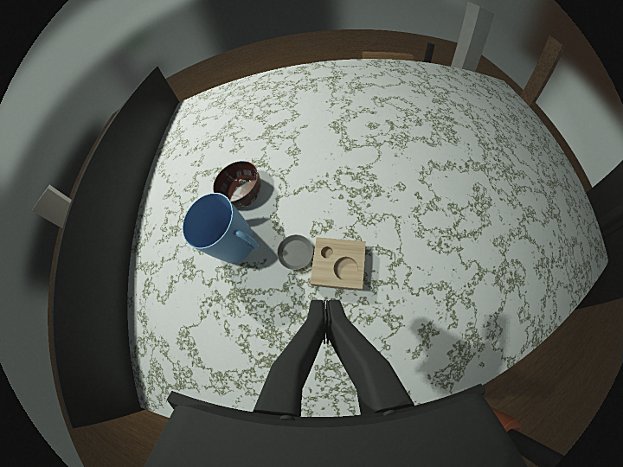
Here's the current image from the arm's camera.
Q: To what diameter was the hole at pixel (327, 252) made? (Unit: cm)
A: 2
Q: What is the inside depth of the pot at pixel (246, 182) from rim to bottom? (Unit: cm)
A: 4
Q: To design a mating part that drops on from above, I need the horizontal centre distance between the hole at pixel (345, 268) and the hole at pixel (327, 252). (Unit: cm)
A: 4
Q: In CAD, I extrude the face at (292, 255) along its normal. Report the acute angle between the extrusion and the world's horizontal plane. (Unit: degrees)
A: 90
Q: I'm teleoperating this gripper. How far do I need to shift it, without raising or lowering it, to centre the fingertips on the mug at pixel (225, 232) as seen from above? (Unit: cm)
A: 23
